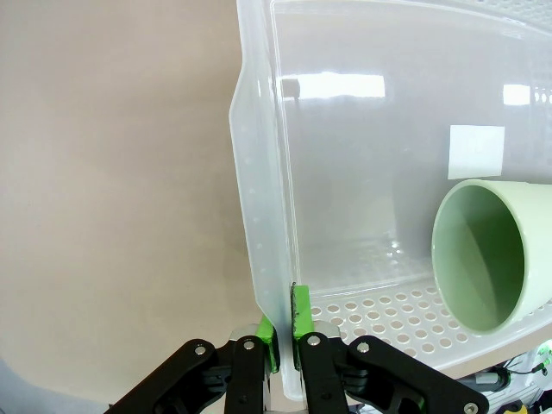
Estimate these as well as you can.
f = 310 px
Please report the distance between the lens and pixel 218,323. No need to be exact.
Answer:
About 23 centimetres.
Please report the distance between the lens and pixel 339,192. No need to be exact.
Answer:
About 20 centimetres.
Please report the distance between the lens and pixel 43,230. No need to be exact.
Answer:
About 21 centimetres.
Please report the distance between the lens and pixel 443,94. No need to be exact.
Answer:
About 17 centimetres.
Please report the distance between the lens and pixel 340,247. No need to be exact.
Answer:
About 21 centimetres.
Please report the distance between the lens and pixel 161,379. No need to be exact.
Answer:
About 8 centimetres.
